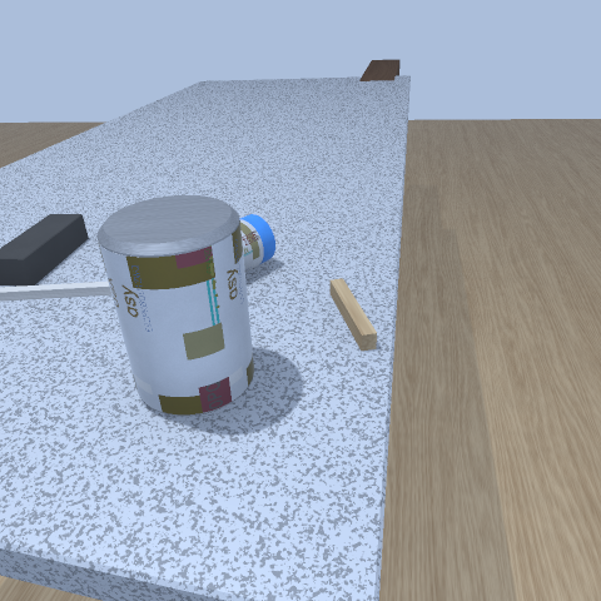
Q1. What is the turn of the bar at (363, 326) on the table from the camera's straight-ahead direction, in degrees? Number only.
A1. 12

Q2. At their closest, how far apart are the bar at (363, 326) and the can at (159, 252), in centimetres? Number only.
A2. 7.3

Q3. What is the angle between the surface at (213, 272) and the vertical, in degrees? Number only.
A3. 0

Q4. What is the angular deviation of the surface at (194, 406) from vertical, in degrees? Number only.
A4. 0

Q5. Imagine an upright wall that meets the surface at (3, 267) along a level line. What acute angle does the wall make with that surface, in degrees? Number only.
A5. 0

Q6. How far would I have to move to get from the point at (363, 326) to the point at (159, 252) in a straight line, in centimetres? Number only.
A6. 15.8

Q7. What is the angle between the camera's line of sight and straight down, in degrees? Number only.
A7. 58

